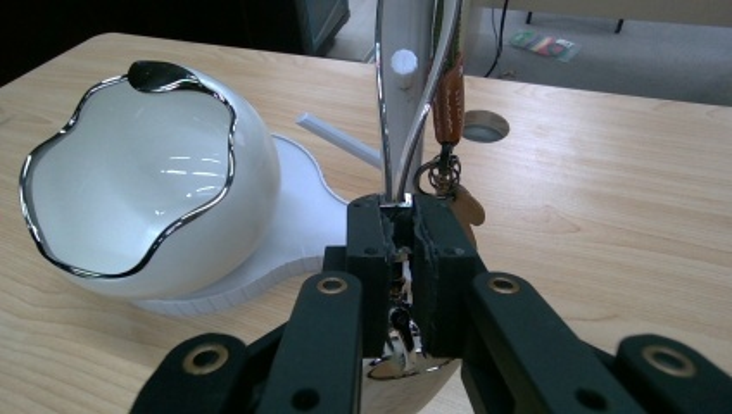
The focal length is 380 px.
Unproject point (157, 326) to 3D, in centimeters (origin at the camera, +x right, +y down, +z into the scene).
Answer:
(-12.8, 7.4, 23.0)

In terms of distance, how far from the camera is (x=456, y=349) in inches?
3.19

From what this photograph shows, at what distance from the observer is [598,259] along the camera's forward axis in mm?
243

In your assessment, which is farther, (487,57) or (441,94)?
(487,57)

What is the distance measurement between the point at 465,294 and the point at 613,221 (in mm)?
241

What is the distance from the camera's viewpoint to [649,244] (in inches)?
9.78

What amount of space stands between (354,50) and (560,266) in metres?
1.804

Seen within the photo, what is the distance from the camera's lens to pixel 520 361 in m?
0.054

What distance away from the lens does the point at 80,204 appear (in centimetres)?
22.7

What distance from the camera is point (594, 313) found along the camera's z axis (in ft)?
0.719

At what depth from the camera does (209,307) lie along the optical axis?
23.1 centimetres

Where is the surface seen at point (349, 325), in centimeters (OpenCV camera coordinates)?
(-0.3, 1.9, 6.1)

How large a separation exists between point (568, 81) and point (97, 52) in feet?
5.495

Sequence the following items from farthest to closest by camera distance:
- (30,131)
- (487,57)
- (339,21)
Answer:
(339,21), (487,57), (30,131)

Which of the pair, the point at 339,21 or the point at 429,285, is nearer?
the point at 429,285

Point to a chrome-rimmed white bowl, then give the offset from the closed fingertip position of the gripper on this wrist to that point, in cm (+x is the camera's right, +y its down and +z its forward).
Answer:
(130,185), offset (-16.7, -2.1, 13.8)

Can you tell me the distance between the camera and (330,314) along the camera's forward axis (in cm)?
6.3

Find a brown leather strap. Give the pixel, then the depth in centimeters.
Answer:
(449, 104), 15.1 centimeters

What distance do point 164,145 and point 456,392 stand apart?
234 mm
